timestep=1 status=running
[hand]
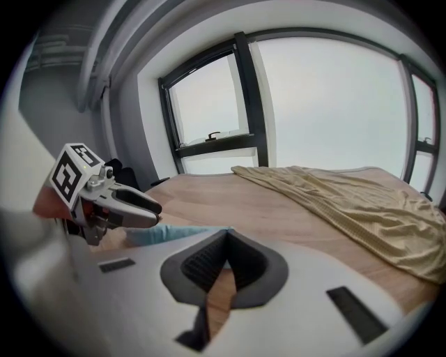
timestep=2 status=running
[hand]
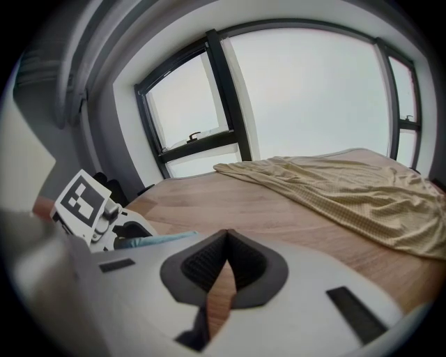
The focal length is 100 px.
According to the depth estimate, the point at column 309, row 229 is 148 millimetres from the camera.
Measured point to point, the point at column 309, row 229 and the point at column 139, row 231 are 326 millimetres apart.
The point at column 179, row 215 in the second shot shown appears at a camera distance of 295 millimetres.
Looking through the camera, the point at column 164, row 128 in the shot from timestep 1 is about 980 millimetres away.
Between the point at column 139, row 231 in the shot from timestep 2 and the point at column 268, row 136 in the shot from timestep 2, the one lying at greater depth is the point at column 268, row 136 in the shot from timestep 2.
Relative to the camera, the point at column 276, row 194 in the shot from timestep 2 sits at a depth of 272 millimetres.
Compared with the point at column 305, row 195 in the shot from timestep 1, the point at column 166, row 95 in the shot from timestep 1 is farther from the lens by 619 millimetres.
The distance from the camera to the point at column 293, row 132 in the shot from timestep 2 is 700 millimetres.
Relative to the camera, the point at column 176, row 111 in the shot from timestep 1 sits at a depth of 983 millimetres.
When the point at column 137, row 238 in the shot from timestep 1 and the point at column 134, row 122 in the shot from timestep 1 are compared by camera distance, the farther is the point at column 134, row 122 in the shot from timestep 1.
